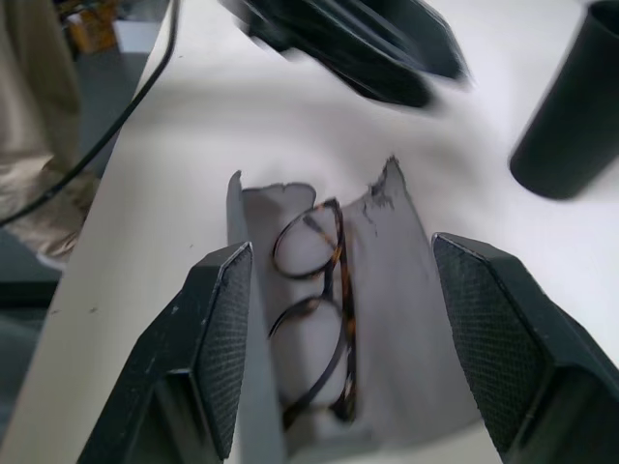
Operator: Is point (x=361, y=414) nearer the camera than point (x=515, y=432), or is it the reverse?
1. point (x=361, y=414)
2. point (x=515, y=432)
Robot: 2
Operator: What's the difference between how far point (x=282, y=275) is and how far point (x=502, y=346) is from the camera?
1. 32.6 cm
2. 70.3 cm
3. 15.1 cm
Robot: 3
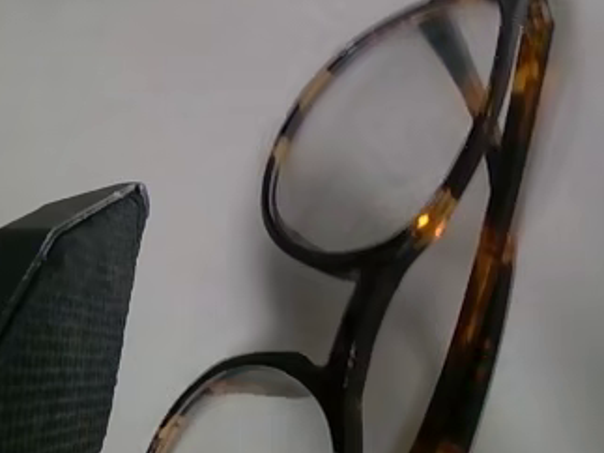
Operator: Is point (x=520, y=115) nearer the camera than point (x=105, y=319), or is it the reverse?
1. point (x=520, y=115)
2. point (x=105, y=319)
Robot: 2
